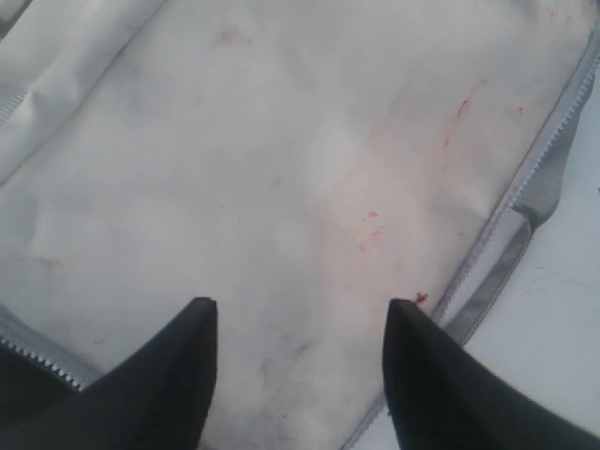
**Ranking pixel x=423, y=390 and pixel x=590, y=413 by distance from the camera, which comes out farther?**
pixel x=590, y=413

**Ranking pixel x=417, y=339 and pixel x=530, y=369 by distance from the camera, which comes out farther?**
pixel x=530, y=369

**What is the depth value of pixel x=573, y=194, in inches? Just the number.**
14.8

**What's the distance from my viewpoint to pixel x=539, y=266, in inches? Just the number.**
14.4

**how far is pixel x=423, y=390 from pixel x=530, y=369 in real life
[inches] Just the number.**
12.7

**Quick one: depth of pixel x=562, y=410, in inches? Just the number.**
14.3

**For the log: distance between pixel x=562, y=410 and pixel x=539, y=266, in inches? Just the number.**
4.4

